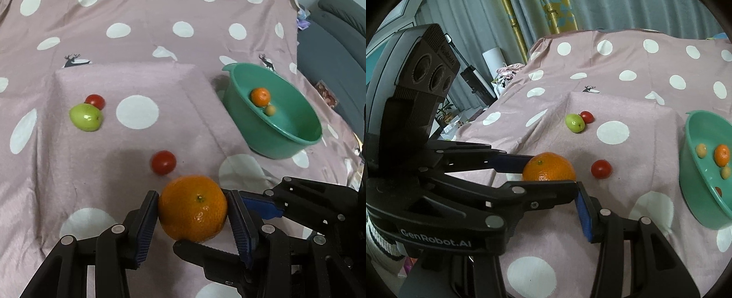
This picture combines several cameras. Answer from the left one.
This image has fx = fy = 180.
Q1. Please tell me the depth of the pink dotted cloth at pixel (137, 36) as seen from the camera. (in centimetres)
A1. Approximately 40.6 cm

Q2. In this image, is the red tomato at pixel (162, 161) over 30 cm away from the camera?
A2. Nope

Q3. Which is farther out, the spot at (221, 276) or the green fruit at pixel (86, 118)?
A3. The green fruit at pixel (86, 118)

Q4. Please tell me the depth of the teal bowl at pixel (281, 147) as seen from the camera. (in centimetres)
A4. Approximately 24.3 cm

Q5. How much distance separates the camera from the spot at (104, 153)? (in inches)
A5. Approximately 8.6 in

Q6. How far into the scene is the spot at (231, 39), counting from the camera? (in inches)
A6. Approximately 20.5 in

